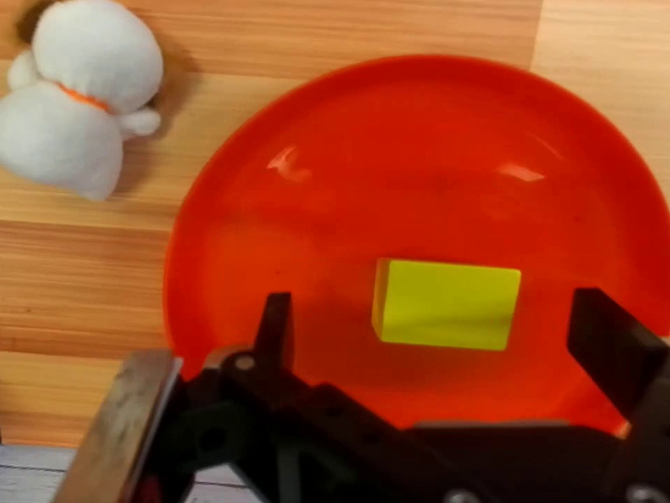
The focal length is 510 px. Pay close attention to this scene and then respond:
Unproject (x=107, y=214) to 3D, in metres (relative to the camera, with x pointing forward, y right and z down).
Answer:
(0.209, -0.092, -0.015)

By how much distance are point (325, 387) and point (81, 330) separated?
170 mm

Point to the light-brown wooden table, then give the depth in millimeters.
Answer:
(54, 280), 221 millimeters

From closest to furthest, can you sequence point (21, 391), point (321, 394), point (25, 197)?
point (321, 394) → point (25, 197) → point (21, 391)

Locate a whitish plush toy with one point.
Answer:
(88,90)

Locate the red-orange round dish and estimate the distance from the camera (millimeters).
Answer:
(417, 161), 191 millimeters

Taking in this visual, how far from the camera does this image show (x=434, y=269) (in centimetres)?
19.4

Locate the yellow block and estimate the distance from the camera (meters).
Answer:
(447,306), 0.198 meters

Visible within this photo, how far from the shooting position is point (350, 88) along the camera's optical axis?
178mm

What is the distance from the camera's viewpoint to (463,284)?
0.640ft

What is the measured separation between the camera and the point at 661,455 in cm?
7.6

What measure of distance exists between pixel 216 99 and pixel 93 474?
5.58 inches

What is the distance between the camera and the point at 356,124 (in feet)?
0.61

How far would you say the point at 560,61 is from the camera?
0.585ft

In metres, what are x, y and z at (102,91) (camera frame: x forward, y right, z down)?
(0.170, -0.076, -0.052)

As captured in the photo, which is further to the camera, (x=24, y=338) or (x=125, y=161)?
(x=24, y=338)

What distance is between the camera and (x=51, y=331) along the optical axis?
230mm

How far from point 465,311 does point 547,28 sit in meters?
0.11

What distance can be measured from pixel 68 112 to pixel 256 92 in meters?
0.06

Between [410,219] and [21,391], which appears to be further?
[21,391]

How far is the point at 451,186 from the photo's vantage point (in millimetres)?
193
